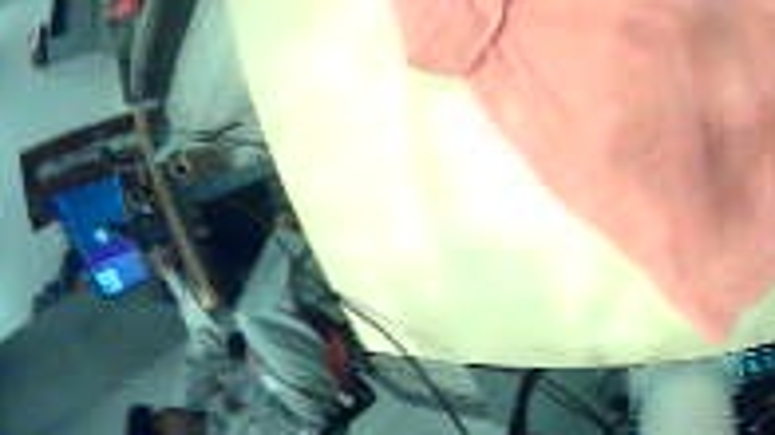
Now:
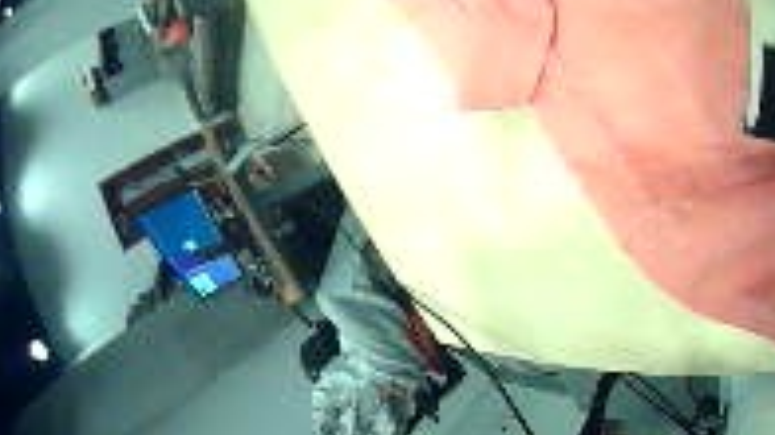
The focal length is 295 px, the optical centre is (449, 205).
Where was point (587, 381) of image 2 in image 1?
[508, 391]
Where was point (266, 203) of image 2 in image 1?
[187, 201]
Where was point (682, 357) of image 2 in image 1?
[594, 348]
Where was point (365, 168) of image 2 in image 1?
[316, 169]
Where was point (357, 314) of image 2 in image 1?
[271, 336]
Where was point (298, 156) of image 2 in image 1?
[221, 158]
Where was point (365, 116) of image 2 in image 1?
[327, 120]
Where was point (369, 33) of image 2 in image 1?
[349, 46]
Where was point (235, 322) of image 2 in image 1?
[140, 327]
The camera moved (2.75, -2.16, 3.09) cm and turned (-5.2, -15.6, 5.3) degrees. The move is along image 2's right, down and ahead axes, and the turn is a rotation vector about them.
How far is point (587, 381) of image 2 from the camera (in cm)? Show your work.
Same point in image 1: (508, 391)
Lens distortion: too large to triangulate
Depth by eye ≈ 50.4 cm
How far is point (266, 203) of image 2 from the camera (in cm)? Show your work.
Same point in image 1: (187, 201)
Lens distortion: too large to triangulate
Depth by eye ≈ 96.8 cm
